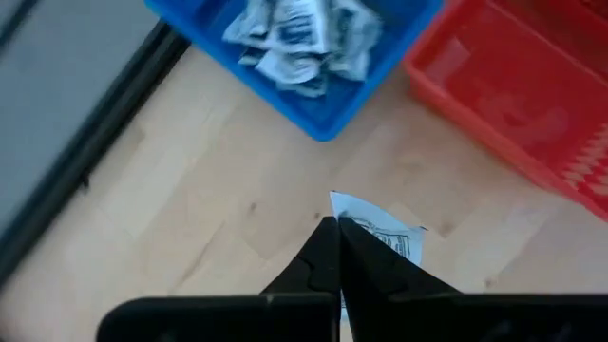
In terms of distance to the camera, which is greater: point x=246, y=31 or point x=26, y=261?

point x=26, y=261

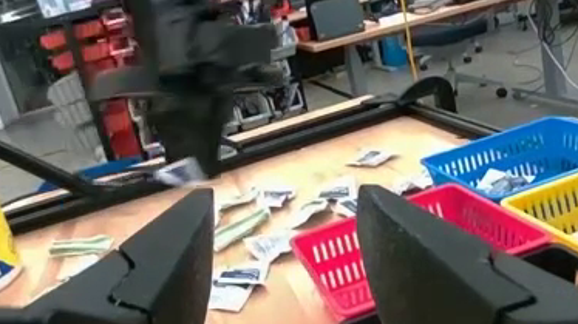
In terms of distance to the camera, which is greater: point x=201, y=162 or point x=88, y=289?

point x=201, y=162

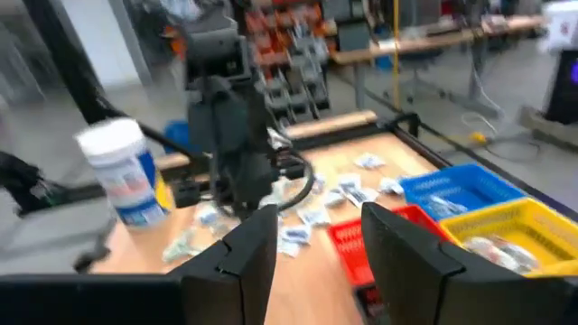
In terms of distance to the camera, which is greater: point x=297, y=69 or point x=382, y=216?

point x=297, y=69

